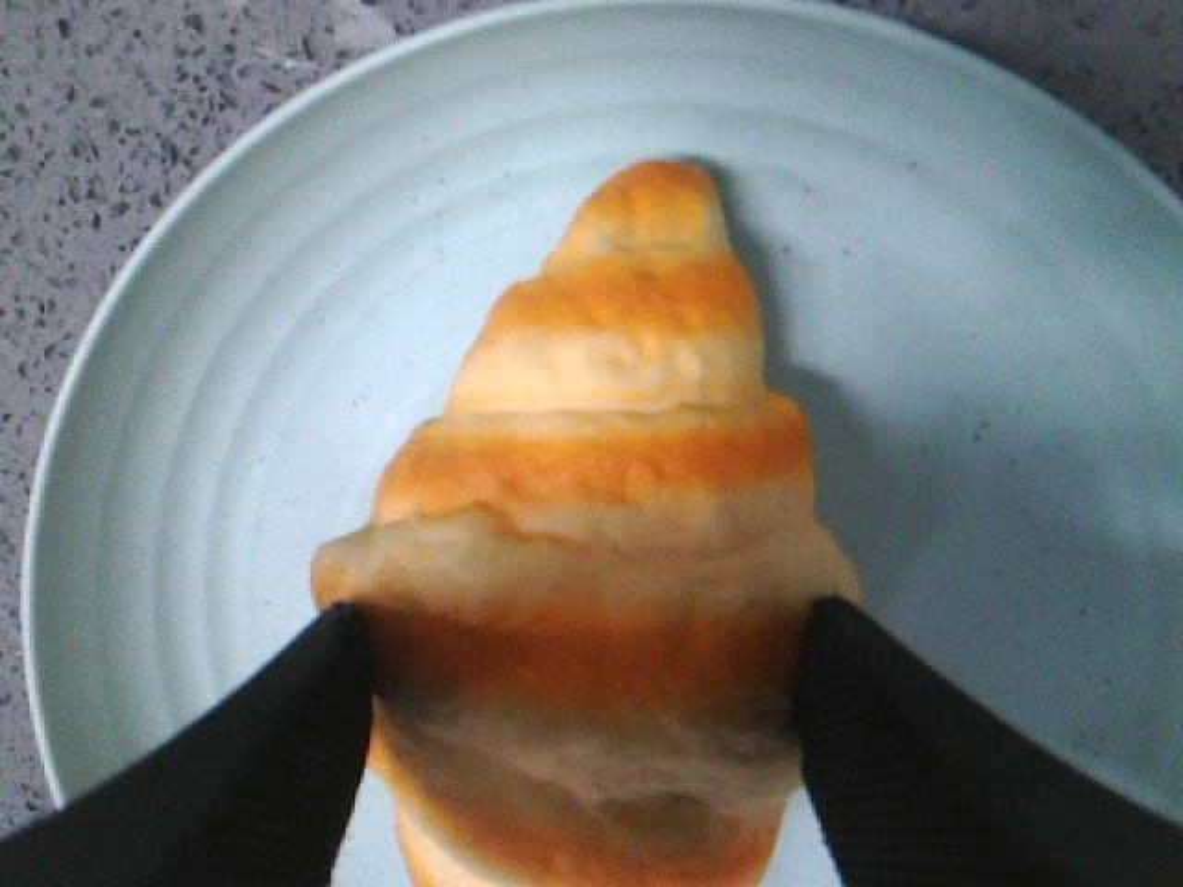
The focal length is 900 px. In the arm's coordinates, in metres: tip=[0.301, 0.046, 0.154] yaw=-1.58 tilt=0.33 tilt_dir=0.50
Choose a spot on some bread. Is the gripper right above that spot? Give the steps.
Bread: pixel (588, 562)
Spot straight below the gripper: (604, 669)
Gap right in the image ≈ -0.001 m
Gap up in the image ≈ 0.015 m
Image right, in the arm's axes = (cos(yaw), sin(yaw)) = (cos(-1.58), sin(-1.58)) = (-0.009, -1.000)
Image up, in the arm's axes = (-sin(yaw), cos(yaw)) = (1.000, -0.009)
Move = gap right * image right + gap up * image up = -0.001 * (-0.009, -1.000) + 0.015 * (1.000, -0.009) = (0.015, 0.001) m
New position = tip + move = (0.301, 0.046) + (0.015, 0.001) = (0.316, 0.047) m
Distance to move = sqrt(0.015^2 + 0.001^2) = 0.015 m
Lined up (within 0.02 m)? 0.015 < 0.02, so yes
